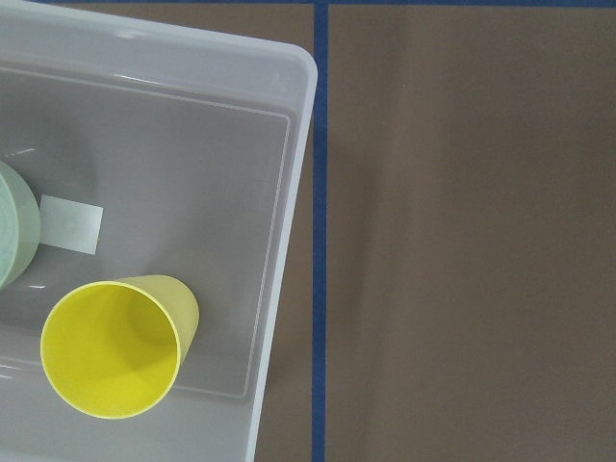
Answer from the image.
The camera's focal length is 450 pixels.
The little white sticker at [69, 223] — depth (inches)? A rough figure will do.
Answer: 13 inches
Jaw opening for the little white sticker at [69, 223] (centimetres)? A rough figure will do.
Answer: 4 centimetres
